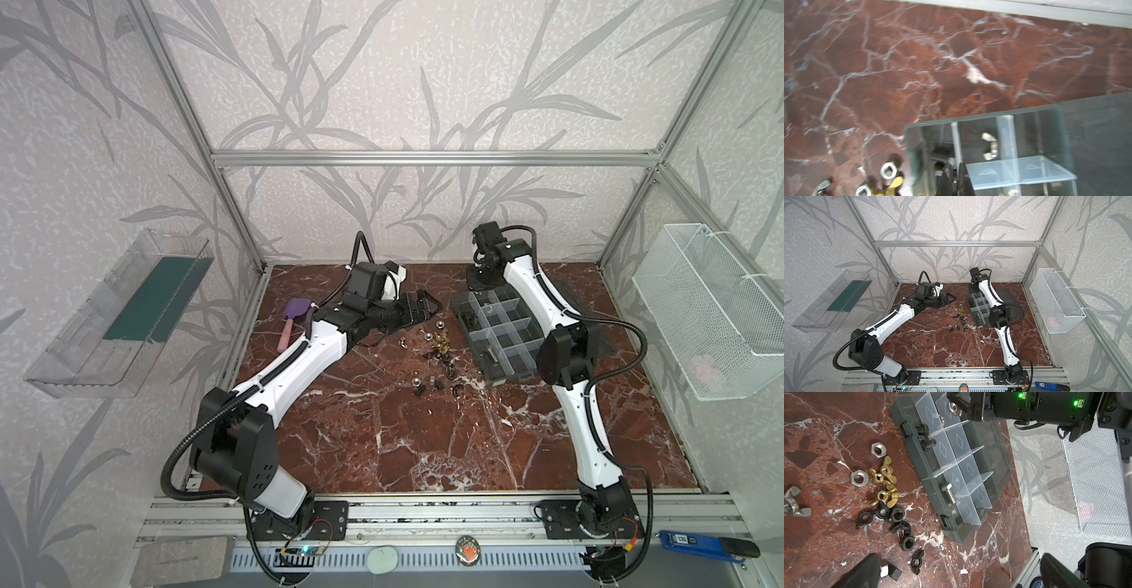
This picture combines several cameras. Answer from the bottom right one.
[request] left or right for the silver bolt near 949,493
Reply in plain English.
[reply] To center on the silver bolt near 949,493, the arm must translate left.
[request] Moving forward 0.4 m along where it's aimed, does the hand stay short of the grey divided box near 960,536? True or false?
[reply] False.
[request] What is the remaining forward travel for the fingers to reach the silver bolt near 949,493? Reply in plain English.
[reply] The approach depth from the fingertips to the silver bolt near 949,493 is about 250 mm.
